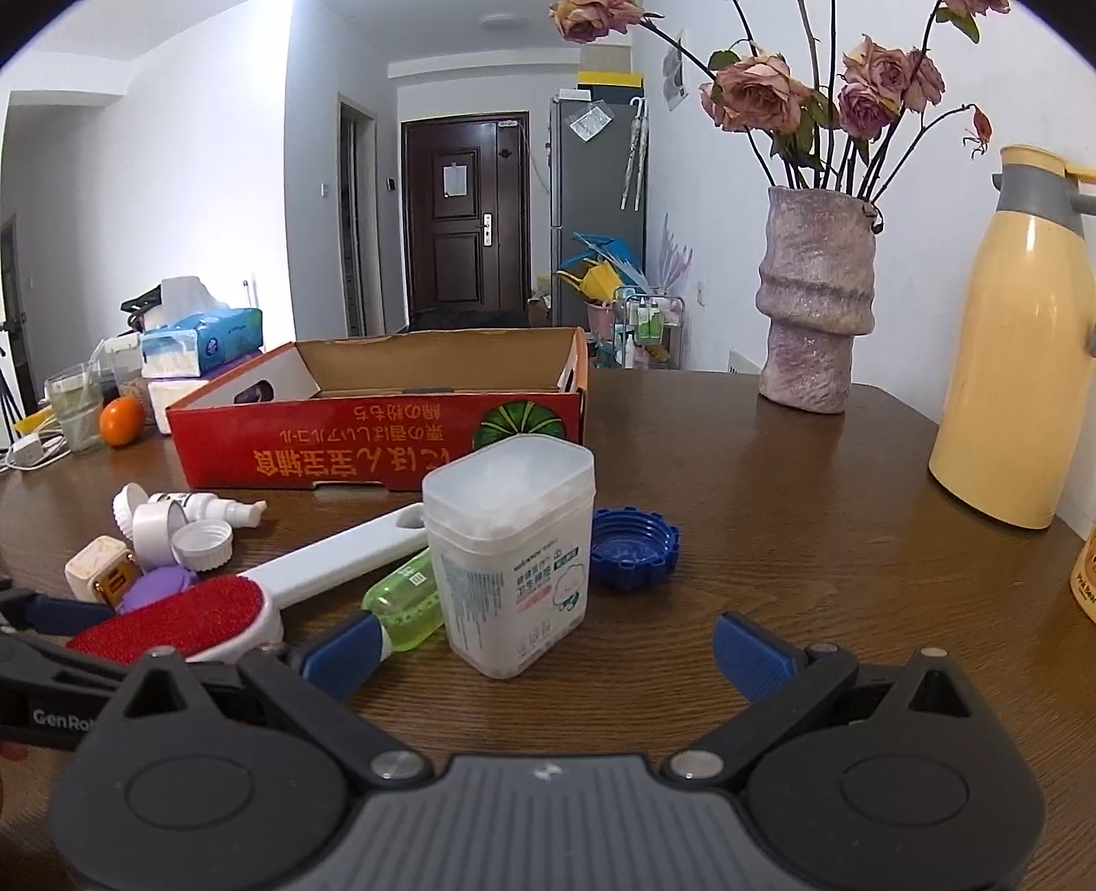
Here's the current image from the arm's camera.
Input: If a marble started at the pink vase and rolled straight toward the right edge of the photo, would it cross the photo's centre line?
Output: no
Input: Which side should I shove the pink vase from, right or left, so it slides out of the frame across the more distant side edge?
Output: right
